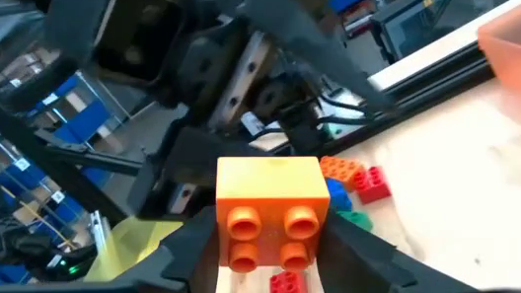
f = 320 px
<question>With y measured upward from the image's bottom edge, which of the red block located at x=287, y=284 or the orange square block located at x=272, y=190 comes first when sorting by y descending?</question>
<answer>the orange square block</answer>
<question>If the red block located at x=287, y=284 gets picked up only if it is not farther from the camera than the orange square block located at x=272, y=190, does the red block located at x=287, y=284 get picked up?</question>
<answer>no</answer>
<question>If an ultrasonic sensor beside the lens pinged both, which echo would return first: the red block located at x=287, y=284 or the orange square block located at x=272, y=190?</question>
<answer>the orange square block</answer>
